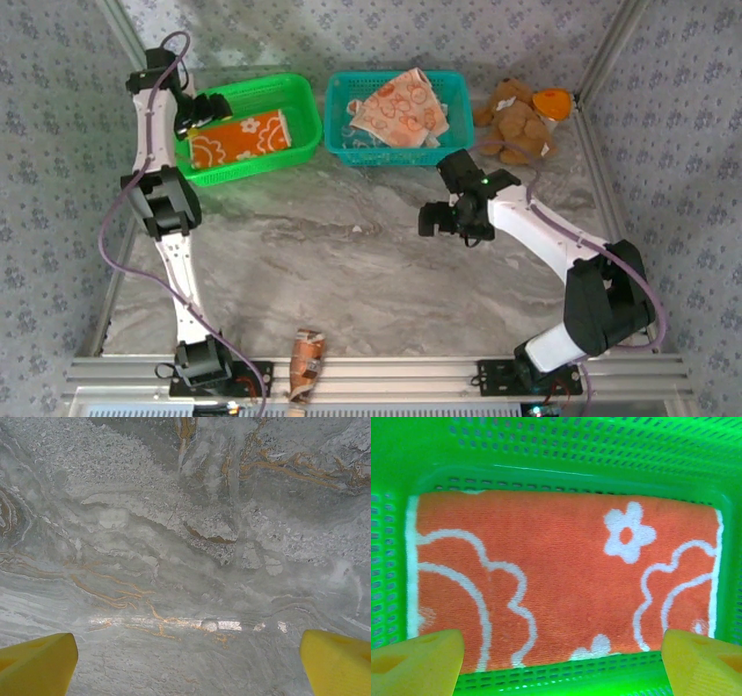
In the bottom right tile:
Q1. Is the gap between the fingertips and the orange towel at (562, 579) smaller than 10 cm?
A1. Yes

